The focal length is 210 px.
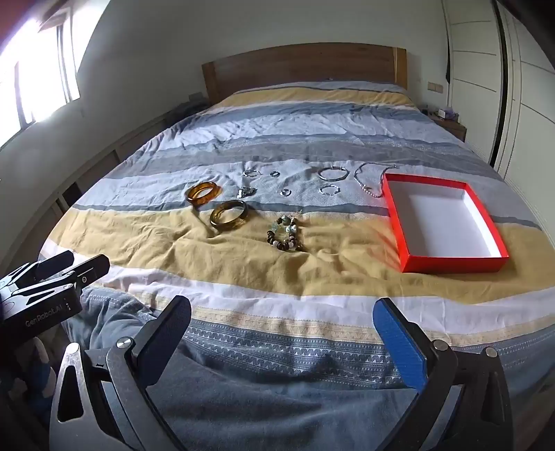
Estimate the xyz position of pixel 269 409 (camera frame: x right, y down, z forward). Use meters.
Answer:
(-0.013, 0.167, 0.157)

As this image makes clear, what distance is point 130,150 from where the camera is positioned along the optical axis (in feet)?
4.54

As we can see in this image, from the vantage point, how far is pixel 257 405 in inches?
6.27

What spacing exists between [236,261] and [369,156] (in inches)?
17.10

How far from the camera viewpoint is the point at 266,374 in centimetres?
18.6

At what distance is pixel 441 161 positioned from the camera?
1.513ft

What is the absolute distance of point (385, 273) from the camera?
260 millimetres

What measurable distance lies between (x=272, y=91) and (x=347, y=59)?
738 mm

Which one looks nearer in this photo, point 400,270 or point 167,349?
point 167,349

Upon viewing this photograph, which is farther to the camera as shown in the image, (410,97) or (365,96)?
(410,97)

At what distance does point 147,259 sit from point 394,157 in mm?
616

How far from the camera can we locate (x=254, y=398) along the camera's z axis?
6.51 inches

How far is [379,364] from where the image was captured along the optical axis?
0.563ft

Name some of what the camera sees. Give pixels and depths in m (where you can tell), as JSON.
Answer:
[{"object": "beaded bracelet", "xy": [284, 235]}, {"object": "red box", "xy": [450, 265], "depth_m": 0.222}, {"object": "pearl strand", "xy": [364, 186]}, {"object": "thin silver bangle", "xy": [332, 173]}]

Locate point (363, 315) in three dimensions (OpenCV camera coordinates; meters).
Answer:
(0.091, 0.090, 0.220)

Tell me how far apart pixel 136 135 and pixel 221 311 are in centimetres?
194.7

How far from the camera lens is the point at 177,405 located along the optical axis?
13.3cm
